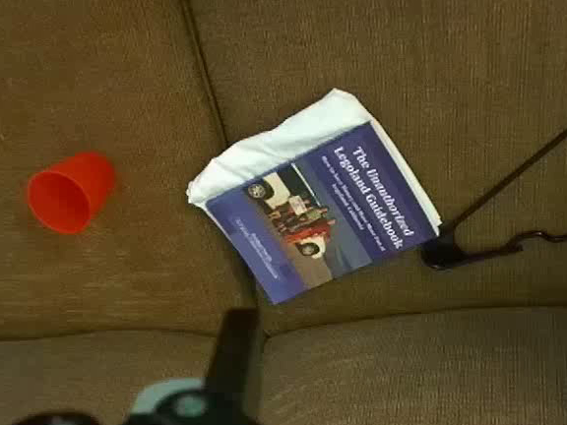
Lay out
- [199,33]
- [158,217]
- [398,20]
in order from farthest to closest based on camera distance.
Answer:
[158,217]
[199,33]
[398,20]

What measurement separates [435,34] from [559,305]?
0.355 meters

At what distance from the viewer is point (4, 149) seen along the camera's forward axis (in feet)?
2.983

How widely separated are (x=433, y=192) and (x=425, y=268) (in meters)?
0.104

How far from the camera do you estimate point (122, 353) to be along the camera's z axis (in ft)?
3.219

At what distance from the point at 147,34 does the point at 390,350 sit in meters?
0.449

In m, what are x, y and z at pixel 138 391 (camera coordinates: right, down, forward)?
(-0.185, 0.228, 0.915)

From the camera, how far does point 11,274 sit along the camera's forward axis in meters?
1.013

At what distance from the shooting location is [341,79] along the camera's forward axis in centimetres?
76.6

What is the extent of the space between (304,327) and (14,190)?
1.346 feet

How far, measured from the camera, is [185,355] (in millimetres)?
961

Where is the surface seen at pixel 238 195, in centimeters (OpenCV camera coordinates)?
(-5.1, -1.9, 84.2)

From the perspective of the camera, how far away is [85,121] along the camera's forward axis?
0.863 metres

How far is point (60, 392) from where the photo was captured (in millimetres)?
945

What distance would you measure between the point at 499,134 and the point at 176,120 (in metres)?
0.357

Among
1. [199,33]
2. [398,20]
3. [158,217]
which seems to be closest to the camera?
[398,20]

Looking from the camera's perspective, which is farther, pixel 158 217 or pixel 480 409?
pixel 158 217

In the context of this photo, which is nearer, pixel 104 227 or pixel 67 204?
pixel 67 204

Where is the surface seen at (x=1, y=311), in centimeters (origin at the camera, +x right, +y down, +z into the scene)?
(-40.6, 14.4, 105.5)

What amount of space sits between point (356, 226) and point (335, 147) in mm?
102

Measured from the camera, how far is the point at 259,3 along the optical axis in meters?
0.750

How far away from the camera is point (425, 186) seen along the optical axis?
0.800m

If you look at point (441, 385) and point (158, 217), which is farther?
point (158, 217)
